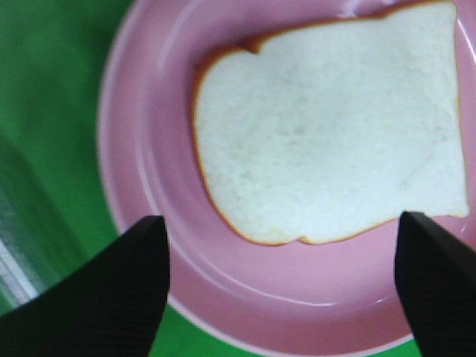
The approach depth from the fingertips to the pink plate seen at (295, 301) is about 81 mm.
For the arm to point straight at the pink plate, its up/down shift in the gripper's own frame is 91 mm down.
The TCP must translate sideways to align with the pink plate, by 9 mm right.
